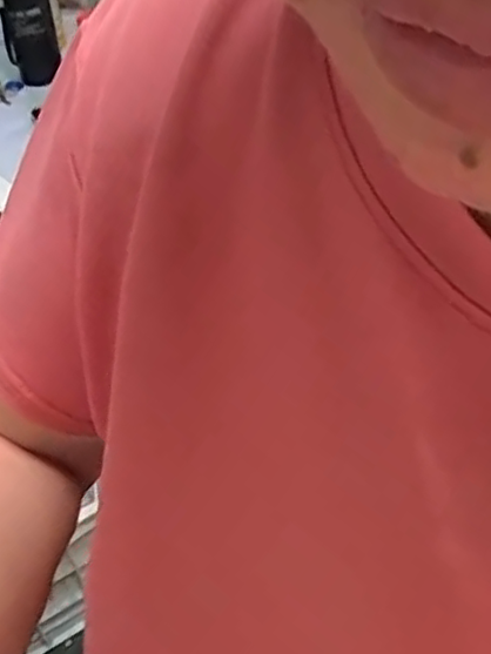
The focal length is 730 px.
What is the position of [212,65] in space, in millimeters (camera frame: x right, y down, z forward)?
(-10, -75, 212)

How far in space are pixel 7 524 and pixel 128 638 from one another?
10.7 cm

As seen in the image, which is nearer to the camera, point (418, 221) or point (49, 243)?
point (418, 221)

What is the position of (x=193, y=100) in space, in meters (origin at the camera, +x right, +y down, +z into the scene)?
(-0.015, -0.066, 0.214)

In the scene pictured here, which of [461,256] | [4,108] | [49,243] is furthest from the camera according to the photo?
[4,108]

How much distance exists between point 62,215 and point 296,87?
0.409 ft

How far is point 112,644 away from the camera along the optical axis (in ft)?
0.773

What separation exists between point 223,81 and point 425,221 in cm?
7.5

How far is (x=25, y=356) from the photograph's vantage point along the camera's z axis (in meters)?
0.311

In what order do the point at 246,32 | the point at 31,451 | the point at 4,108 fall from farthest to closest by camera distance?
the point at 4,108, the point at 31,451, the point at 246,32

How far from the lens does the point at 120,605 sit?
0.228 meters

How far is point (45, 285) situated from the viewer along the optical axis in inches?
11.68

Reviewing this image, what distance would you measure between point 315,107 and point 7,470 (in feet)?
0.732

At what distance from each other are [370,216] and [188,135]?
6.2 cm

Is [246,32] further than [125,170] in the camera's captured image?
No

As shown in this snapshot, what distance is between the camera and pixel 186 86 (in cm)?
21.5

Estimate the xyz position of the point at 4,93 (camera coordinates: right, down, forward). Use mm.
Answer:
(-385, -372, 1167)

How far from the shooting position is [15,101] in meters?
1.163

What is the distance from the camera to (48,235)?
0.956ft

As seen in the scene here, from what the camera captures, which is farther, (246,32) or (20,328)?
(20,328)

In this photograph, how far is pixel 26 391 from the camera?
318 millimetres

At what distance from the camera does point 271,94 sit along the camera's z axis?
20.1 cm
